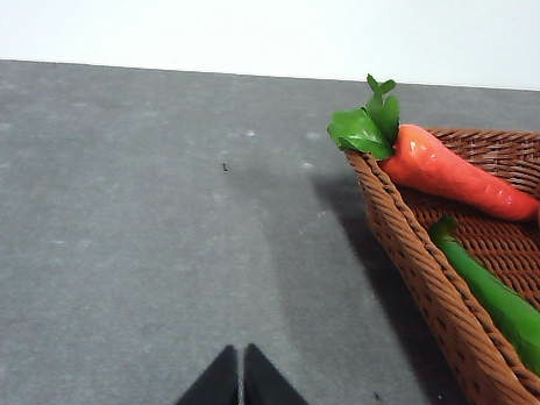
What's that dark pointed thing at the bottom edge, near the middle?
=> The tips of the gripper
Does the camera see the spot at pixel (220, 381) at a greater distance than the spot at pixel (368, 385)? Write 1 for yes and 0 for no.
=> 0
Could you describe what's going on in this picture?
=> A brown woven basket holding vegetable-like items, one orange-red with green leaves and one long and green, sits at the right on a mostly bare grey surface. The dark tips of a gripper poke in at the bottom, and the background at the top is plain white.
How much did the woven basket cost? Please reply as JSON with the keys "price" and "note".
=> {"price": null, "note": "The photo shows no price tag or other sign of the cost, so I can't tell."}
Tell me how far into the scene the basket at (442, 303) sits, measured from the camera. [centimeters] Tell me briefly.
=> In camera coordinates, the basket at (442, 303) has a depth of 24.7 centimetres.
